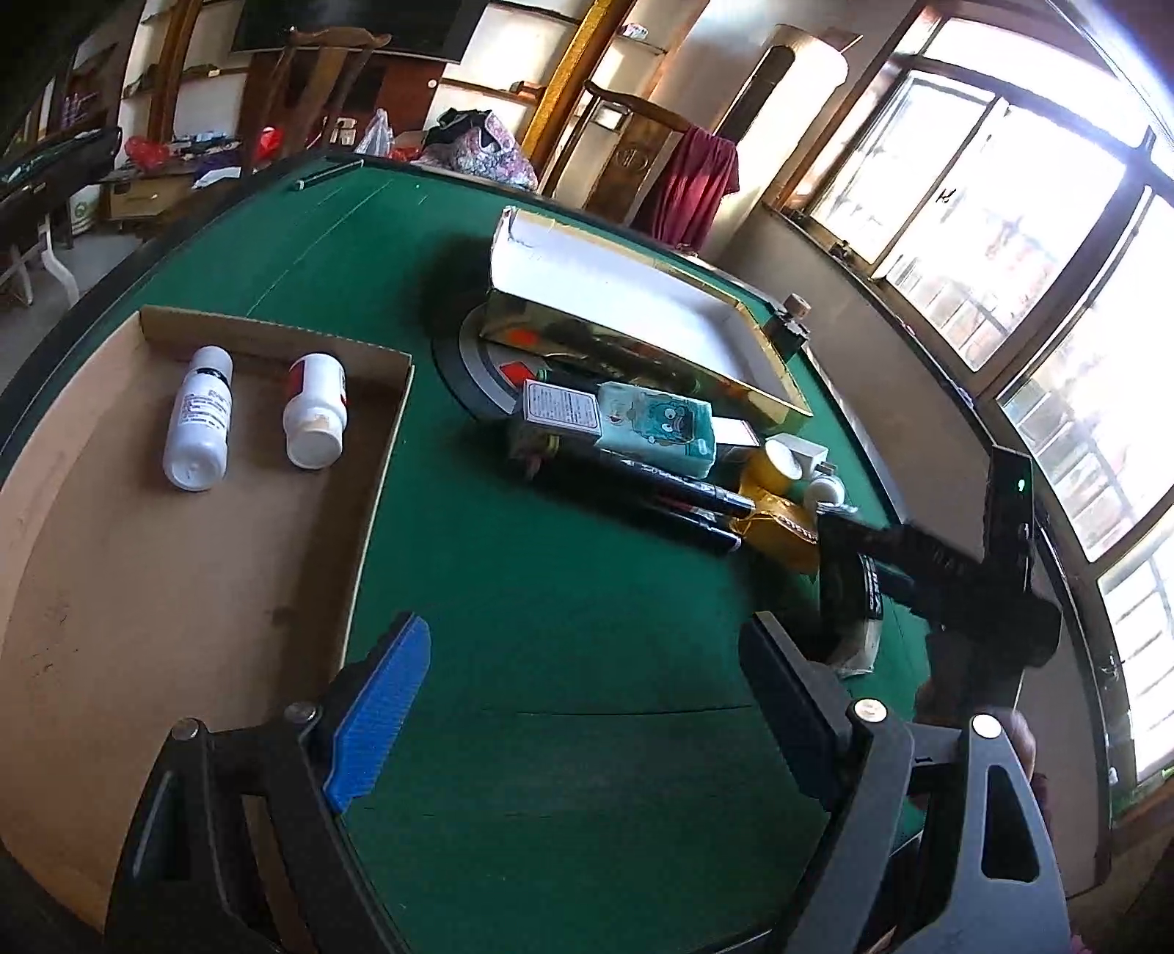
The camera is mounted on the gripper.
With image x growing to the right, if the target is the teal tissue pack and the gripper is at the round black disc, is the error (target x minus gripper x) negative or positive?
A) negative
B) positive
B) positive
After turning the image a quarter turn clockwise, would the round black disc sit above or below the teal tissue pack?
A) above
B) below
A) above
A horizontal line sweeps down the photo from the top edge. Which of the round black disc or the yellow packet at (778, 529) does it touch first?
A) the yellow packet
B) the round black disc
B) the round black disc
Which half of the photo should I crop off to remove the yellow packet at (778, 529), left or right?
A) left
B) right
B) right
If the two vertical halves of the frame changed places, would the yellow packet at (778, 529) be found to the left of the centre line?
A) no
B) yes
B) yes
